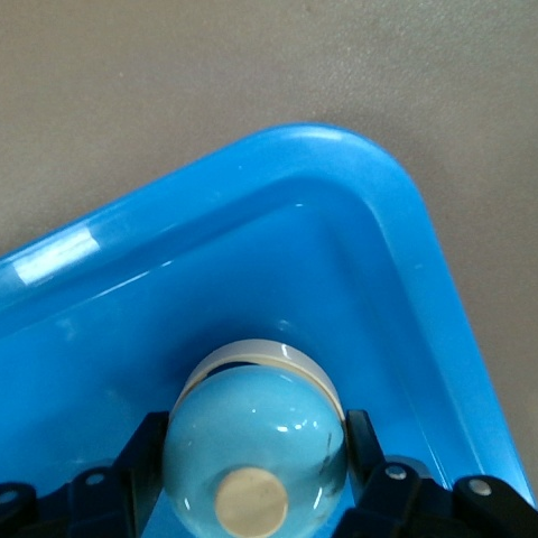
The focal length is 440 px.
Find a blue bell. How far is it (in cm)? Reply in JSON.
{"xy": [253, 447], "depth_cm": 11.9}
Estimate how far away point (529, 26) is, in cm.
13.9
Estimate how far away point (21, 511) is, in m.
0.100
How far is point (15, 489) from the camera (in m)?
0.105
